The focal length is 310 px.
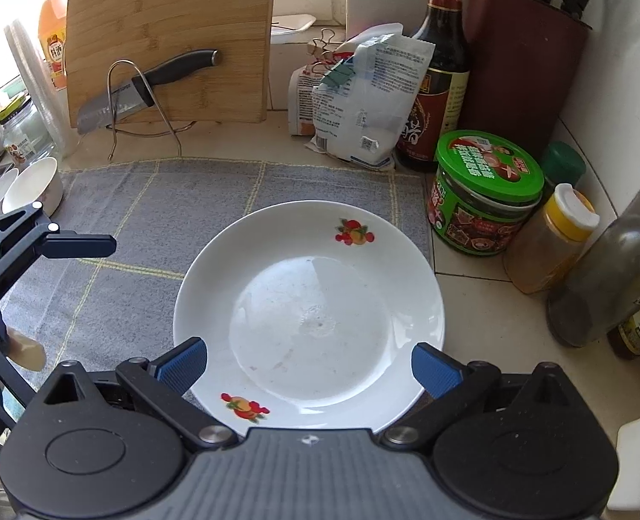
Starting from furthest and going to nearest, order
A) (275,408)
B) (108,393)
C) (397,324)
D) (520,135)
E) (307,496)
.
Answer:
(520,135) → (397,324) → (275,408) → (108,393) → (307,496)

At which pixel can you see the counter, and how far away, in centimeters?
[483,318], 23.9 centimeters

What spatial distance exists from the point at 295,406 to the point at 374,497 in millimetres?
160

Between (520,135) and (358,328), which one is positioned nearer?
(358,328)

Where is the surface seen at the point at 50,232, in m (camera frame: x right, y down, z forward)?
(-0.172, -0.019, 0.148)

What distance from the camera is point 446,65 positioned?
23.0 cm

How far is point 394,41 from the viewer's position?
22.8cm

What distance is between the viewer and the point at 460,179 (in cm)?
22.3

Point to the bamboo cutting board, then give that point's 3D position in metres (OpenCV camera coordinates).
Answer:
(167,45), at (-0.174, -0.252, 0.275)

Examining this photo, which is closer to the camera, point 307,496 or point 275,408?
point 307,496

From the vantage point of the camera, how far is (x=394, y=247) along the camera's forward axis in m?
0.229

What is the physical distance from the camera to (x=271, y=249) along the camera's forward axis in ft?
0.823

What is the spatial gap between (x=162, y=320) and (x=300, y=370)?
0.128 meters

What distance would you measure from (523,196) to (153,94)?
1.280 ft

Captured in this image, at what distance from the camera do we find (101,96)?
0.318 m

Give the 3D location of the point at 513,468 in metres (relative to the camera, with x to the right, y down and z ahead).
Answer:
(0.035, 0.037, 0.039)

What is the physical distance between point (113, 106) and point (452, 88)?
413mm

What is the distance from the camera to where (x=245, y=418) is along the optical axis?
0.165 m

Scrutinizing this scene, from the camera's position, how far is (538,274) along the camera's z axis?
0.230 metres
